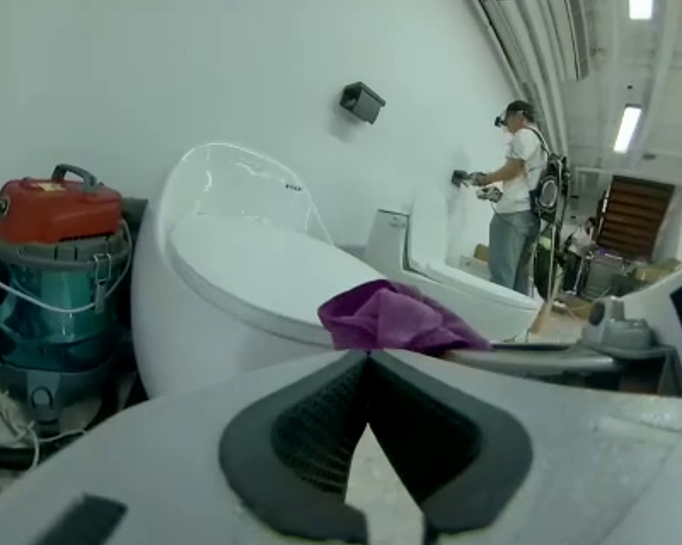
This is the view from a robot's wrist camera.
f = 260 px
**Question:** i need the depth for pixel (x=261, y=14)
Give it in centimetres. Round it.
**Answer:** Looks like 64 centimetres.

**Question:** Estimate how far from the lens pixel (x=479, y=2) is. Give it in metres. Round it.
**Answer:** It's about 1.16 metres away.

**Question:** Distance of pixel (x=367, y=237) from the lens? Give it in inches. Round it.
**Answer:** Looks like 53 inches.

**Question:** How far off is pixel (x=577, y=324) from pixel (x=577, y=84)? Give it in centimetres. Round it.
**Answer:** Approximately 326 centimetres.

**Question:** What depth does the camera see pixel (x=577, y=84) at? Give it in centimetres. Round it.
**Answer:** It's 177 centimetres away.

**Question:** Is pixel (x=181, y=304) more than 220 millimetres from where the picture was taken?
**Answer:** Yes.

